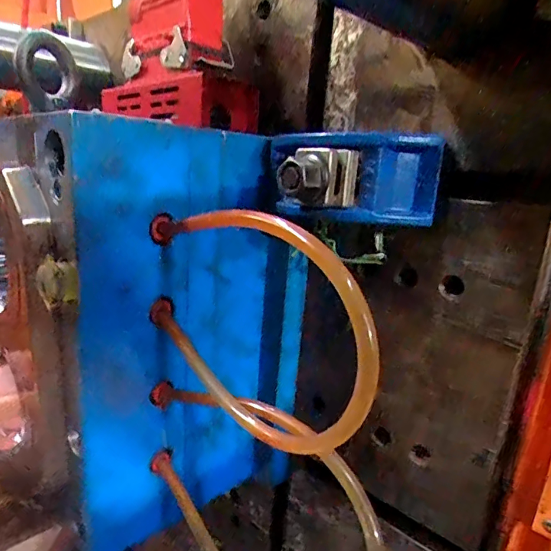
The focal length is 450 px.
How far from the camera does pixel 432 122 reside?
344 mm

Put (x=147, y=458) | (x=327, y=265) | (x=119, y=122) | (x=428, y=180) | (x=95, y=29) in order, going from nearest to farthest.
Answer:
1. (x=327, y=265)
2. (x=119, y=122)
3. (x=428, y=180)
4. (x=147, y=458)
5. (x=95, y=29)

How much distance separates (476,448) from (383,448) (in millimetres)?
78

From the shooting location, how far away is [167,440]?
37.2cm

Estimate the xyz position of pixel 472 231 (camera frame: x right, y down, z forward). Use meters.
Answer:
(0.132, -0.029, 0.318)

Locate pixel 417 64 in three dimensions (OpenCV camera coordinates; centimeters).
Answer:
(9.9, -14.8, 33.8)

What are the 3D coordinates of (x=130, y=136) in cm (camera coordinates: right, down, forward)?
(-9.5, -9.1, 29.7)

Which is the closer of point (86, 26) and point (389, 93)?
point (389, 93)

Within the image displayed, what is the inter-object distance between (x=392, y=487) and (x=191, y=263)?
256mm

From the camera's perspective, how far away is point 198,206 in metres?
0.343

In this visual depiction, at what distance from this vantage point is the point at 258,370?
428mm

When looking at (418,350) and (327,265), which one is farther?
(418,350)

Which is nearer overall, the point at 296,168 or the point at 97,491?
the point at 296,168

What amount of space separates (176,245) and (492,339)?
0.234 metres

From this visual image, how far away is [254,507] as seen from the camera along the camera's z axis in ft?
1.697

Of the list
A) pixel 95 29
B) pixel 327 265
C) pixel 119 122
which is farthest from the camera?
pixel 95 29

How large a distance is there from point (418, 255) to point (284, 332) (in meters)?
0.148

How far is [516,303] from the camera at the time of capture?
0.307 metres

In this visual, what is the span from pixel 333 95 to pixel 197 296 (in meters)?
0.200

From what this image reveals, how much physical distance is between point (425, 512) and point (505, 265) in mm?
213

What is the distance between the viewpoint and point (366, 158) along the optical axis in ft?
1.038

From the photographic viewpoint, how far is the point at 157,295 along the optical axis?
335 millimetres

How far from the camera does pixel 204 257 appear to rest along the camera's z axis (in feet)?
1.169
